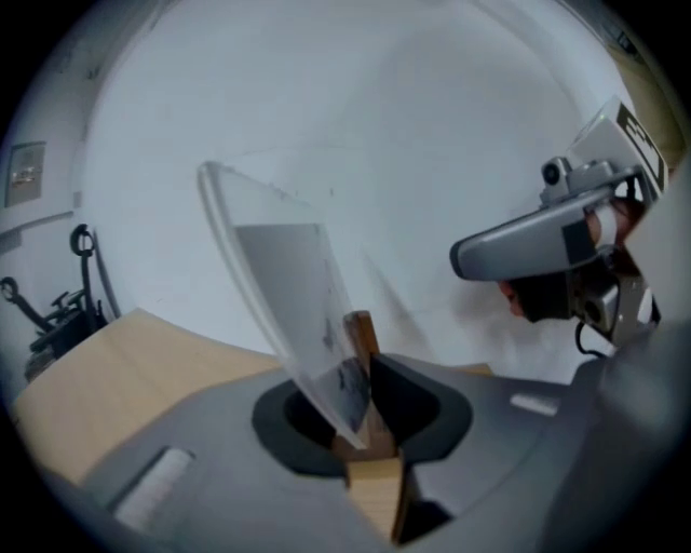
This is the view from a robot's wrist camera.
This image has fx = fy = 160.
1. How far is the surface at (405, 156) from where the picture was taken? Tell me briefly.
15 cm, roughly.
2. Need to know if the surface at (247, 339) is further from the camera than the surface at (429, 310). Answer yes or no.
yes
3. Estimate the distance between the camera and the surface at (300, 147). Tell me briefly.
Approximately 15 cm.
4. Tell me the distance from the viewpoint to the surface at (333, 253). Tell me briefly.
Roughly 19 cm.
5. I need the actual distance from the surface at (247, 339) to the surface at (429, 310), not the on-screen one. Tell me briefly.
Straight line: 30 cm.
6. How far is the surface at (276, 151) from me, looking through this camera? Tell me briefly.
15 cm, roughly.
